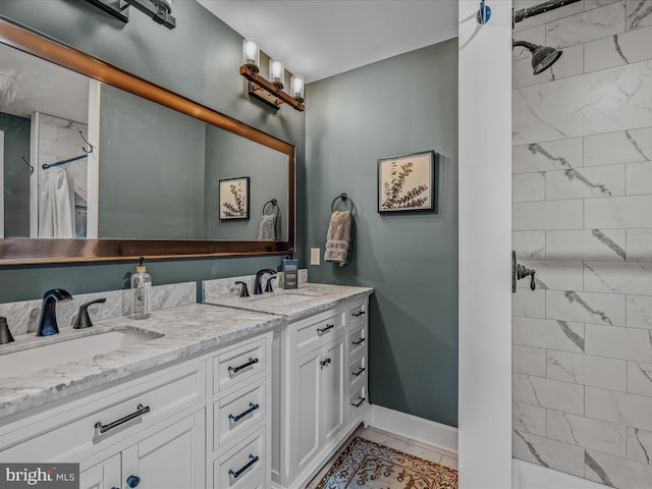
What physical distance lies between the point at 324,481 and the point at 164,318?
1.16 m

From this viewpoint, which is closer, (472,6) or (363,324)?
(472,6)

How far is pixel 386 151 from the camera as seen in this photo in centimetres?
218

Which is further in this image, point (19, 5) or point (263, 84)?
point (263, 84)

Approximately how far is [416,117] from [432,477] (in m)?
2.10

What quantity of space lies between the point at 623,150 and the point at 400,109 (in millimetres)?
1196

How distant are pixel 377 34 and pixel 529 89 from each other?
931 millimetres

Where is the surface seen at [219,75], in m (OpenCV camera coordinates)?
(-0.61, -0.97, 1.83)

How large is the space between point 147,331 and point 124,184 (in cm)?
67

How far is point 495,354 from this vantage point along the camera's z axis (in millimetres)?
761

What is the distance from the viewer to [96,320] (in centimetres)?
126

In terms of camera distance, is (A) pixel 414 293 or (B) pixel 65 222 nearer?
(B) pixel 65 222

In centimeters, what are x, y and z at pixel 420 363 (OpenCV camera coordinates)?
(61, 76, 205)

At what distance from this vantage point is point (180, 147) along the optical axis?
1.64m

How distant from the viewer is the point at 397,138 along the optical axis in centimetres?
215

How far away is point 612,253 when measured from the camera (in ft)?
4.82

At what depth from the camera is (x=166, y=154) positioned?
1.57m

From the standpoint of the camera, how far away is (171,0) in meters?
1.59

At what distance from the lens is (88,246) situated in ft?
4.15

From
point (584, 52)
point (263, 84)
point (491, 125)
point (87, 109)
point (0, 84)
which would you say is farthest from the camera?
point (263, 84)

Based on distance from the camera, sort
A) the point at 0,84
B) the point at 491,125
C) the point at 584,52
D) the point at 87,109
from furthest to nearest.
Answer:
the point at 584,52
the point at 87,109
the point at 0,84
the point at 491,125

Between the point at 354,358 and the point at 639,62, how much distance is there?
2.03m

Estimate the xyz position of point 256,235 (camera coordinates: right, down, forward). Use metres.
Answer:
(-0.45, -0.06, 2.07)
